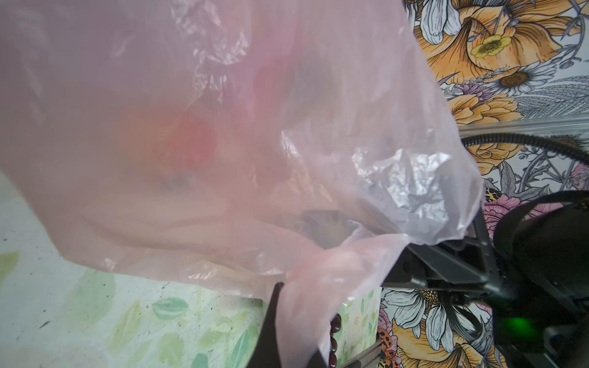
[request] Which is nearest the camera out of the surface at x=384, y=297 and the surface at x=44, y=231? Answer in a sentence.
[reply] That's the surface at x=44, y=231.
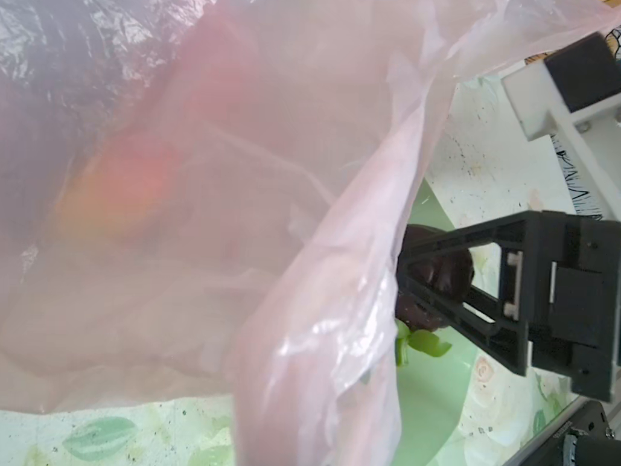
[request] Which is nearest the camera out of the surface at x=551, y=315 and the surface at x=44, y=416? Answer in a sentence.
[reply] That's the surface at x=551, y=315.
